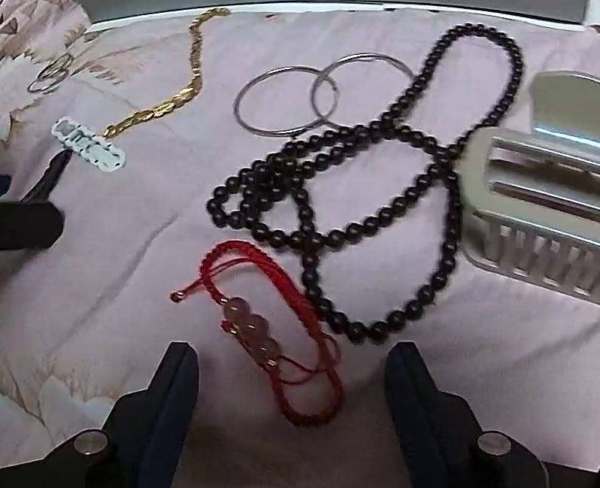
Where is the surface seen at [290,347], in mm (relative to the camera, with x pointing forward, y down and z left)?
(126, 29, 3)

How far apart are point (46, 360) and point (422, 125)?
0.16 meters

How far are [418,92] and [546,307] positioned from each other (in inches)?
3.94

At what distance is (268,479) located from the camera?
106 mm

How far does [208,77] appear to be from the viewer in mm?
213

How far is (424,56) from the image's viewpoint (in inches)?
7.47

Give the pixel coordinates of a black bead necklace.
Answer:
(359,180)

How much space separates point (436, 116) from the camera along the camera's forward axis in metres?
0.17

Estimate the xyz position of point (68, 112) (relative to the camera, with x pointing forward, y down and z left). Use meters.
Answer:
(0.222, -0.071, 0.126)

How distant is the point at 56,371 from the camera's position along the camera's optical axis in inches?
5.24

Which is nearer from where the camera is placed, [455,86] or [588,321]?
[588,321]

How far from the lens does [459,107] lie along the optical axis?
0.551 feet

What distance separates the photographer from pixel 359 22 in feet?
0.71

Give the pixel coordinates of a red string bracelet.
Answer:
(269, 323)

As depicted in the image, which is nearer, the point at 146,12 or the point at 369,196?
the point at 369,196

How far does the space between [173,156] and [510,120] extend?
0.14 m

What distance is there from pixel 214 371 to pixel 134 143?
11.6cm

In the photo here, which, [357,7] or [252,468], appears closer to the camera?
[252,468]

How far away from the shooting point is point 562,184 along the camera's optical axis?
12.3 centimetres
